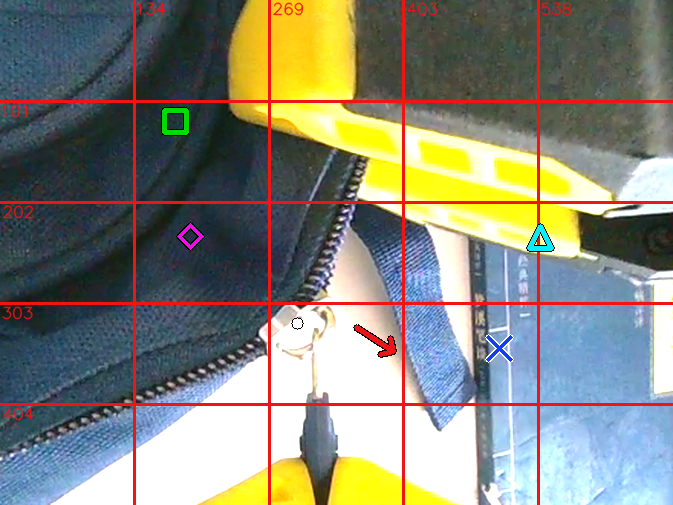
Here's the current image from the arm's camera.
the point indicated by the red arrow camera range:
21.4 cm
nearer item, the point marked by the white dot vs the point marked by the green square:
The point marked by the white dot
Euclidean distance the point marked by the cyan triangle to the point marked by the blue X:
12.4 cm
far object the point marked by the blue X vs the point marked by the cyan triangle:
The point marked by the blue X
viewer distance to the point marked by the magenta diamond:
14.8 cm
